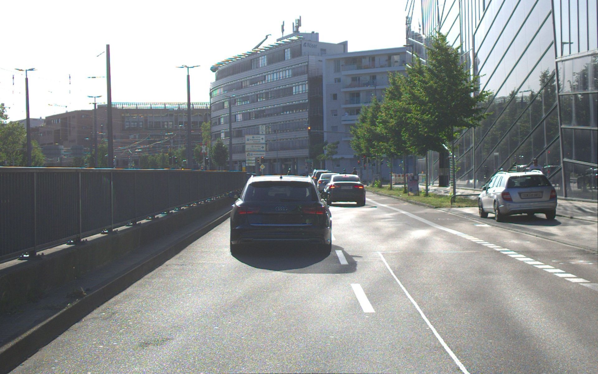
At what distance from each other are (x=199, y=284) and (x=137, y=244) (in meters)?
3.81

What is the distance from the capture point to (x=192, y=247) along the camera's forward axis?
785 inches

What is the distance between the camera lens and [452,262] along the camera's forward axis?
680 inches

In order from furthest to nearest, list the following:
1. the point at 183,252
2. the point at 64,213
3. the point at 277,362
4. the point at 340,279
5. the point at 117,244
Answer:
the point at 183,252 → the point at 117,244 → the point at 340,279 → the point at 64,213 → the point at 277,362

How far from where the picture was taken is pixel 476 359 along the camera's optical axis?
868 cm

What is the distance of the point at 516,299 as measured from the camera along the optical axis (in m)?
12.5

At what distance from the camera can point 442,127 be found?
46212 millimetres

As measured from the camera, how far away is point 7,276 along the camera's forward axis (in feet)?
32.8

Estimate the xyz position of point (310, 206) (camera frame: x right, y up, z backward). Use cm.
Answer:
(23, -39, -1811)

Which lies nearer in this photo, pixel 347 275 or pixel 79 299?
pixel 79 299

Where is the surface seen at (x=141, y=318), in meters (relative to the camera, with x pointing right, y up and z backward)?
(-1.56, -1.35, -10.72)

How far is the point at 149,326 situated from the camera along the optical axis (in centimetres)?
1015

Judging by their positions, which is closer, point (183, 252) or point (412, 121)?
point (183, 252)

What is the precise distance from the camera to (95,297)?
37.6 feet

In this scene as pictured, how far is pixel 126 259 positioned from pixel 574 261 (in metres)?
7.30

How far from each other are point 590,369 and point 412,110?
48.4 metres

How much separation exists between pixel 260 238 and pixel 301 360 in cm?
973

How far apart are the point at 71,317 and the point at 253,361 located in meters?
2.46

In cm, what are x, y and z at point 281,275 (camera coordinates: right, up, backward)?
(-22, -130, -1509)

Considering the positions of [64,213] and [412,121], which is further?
[412,121]

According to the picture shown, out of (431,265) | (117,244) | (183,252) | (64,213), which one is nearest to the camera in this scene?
(64,213)

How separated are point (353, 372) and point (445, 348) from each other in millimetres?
1340

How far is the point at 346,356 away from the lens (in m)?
8.70
